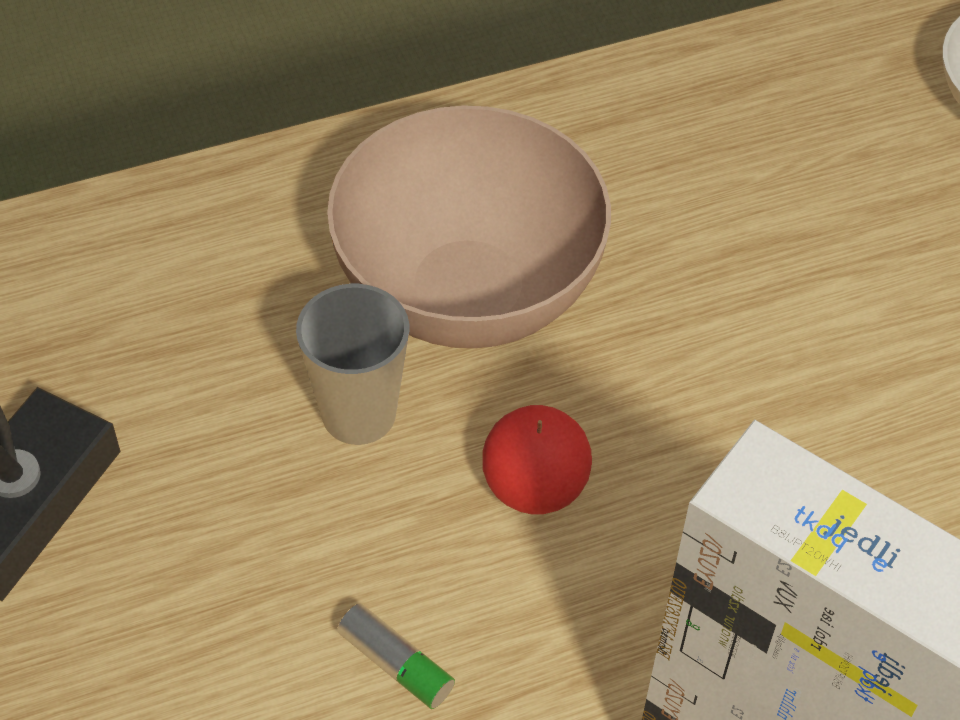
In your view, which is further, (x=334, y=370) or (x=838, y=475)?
(x=334, y=370)

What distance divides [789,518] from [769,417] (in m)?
0.372

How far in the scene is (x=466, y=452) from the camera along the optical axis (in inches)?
41.57

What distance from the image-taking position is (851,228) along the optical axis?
3.824 ft

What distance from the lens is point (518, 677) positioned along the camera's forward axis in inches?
38.16

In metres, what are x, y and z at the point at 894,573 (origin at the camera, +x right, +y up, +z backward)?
(0.165, -0.085, -0.693)

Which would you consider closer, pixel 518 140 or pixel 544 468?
pixel 544 468

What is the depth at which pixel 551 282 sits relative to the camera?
1118 mm

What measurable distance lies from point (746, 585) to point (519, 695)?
0.267 metres

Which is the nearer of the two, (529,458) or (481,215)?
(529,458)

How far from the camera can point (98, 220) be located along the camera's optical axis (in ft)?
3.802

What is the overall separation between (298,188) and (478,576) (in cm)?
32.0

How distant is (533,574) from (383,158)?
0.293 meters

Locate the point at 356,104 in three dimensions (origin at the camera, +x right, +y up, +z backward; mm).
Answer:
(-173, 357, -2433)

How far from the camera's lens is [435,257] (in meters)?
1.140

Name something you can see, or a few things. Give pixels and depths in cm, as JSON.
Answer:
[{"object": "bowl", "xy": [471, 222], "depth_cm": 115.3}, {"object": "cup", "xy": [354, 343], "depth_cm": 105.2}]

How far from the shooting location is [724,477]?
0.718 metres

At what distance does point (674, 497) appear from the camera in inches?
40.93
